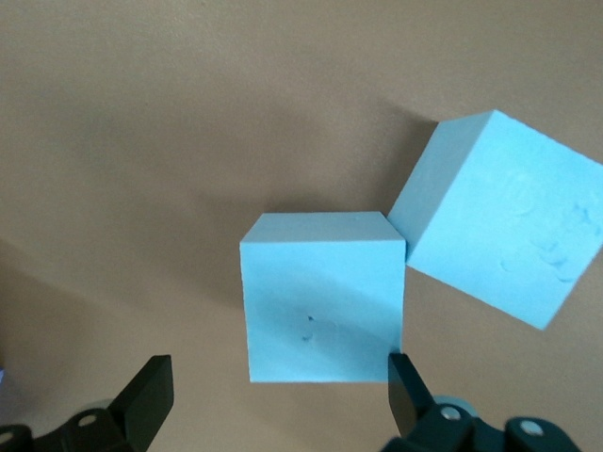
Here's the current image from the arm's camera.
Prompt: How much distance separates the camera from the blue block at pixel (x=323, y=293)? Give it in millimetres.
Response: 139 millimetres

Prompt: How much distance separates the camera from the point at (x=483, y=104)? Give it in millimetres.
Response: 178 millimetres

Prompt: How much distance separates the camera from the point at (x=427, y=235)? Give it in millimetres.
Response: 133 millimetres

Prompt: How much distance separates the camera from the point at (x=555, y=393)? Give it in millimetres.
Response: 209 millimetres

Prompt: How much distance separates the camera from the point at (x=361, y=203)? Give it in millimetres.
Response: 191 millimetres

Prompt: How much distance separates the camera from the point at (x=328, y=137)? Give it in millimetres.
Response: 185 millimetres

